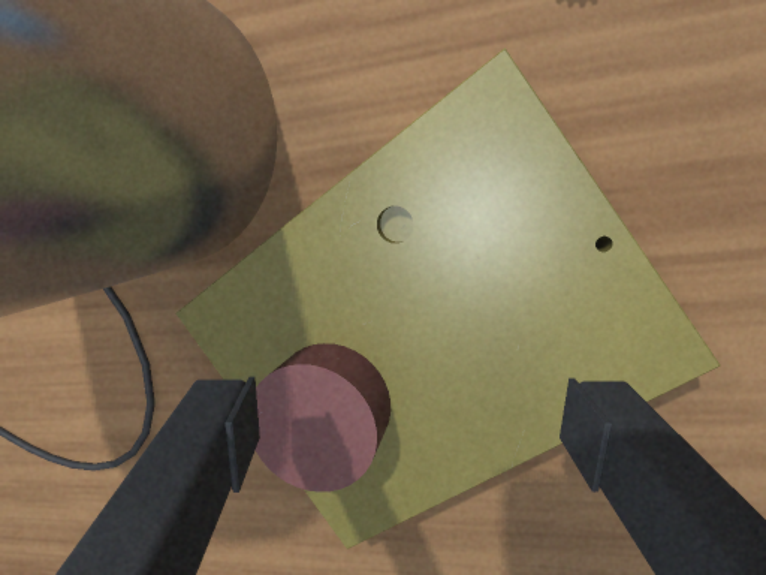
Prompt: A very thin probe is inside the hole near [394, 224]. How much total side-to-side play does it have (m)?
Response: ~0.013 m

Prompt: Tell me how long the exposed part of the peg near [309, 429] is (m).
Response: ~0.022 m

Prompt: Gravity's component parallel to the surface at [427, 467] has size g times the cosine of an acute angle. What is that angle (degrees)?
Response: ~90°

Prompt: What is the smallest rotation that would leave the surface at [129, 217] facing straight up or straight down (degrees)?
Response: ~89°

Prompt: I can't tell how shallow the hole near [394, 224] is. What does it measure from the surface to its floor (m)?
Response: ~0.005 m

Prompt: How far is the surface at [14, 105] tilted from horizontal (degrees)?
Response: ~89°

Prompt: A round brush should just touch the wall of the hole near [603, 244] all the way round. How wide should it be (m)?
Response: ~0.005 m

